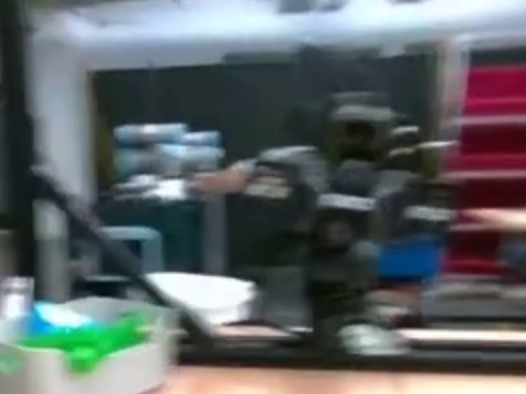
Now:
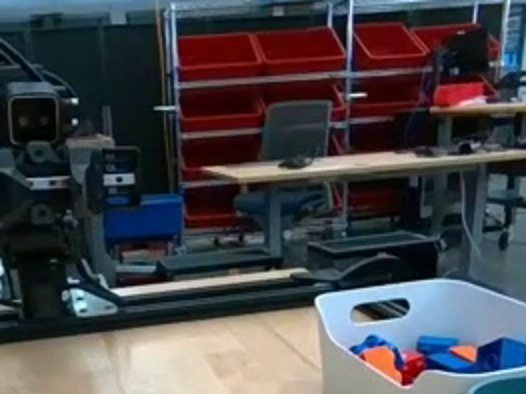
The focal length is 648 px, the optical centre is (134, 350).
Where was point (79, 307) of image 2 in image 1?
[362, 343]
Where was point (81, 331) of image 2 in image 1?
[361, 368]
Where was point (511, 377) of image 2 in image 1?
out of view
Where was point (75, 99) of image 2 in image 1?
[412, 126]
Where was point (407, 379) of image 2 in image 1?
out of view
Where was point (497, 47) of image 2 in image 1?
out of view
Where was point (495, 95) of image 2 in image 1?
out of view
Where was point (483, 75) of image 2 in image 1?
out of view
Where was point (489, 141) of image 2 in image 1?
out of view
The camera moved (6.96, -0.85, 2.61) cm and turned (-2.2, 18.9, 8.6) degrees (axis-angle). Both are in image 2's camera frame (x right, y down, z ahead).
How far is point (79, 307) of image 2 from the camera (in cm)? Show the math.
Same point in image 1: (362, 343)
Lens distortion: small
Without the rotation = (362, 343) rotated by (2.2, -18.9, -8.6) degrees = (135, 302)
Parallax in x = 135 − 79 = 56 px
Pixels from centre = 135 − 134 = 1 px
Depth = (focal length × move right − pixels from centre × move ahead) / parallax = (648 × 6.96 − 1 × 2.61) / 56 = (4510.08 − 2.61) / 56 = 4507.47 / 56 = 80.5 cm
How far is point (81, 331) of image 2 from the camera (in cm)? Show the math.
Same point in image 1: (361, 368)
Lens distortion: small
Without the rotation = (361, 368) rotated by (2.2, -18.9, -8.6) degrees = (138, 326)
Parallax in x = 138 − 81 = 57 px
Pixels from centre = 138 − 134 = 4 px
Depth = (focal length × move right − pixels from centre × move ahead) / parallax = (648 × 6.96 − 4 × 2.61) / 57 = (4510.08 − 10.44) / 57 = 4499.64 / 57 = 78.9 cm
